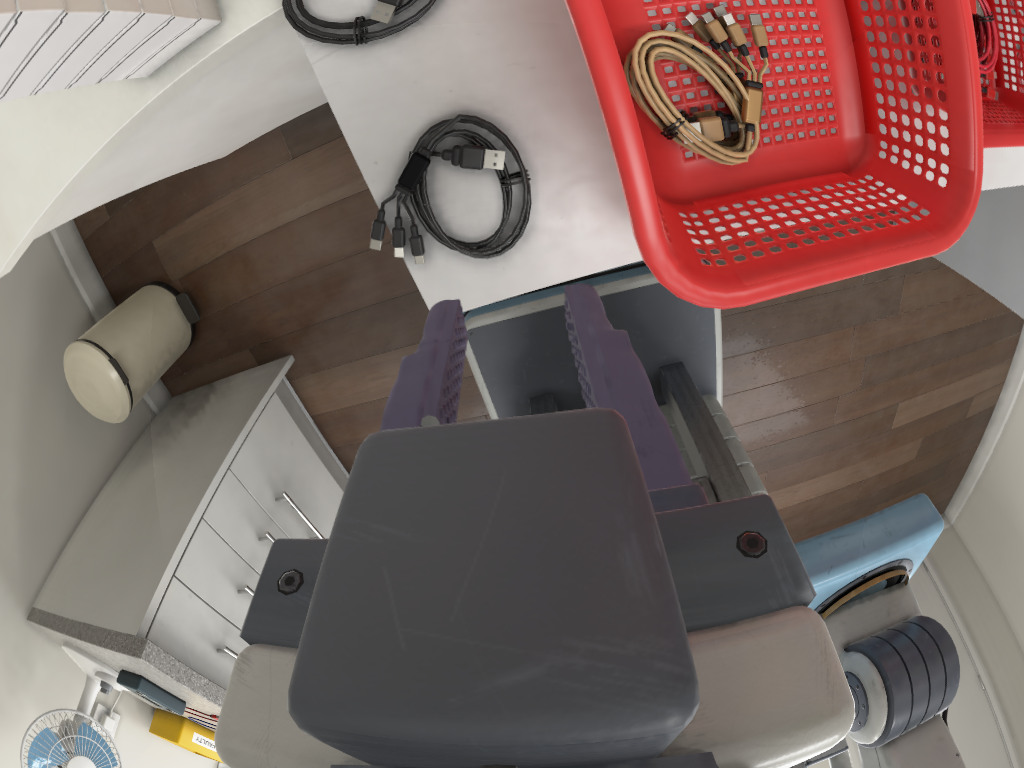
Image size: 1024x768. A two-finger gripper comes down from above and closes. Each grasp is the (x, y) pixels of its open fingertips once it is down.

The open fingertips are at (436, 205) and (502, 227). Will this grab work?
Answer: No

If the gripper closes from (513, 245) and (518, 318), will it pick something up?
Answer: No

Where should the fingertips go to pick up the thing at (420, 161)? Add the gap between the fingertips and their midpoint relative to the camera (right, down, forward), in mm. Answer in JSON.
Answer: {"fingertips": [[387, 160], [451, 191]], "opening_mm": 47, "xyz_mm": [-60, -136, 275]}

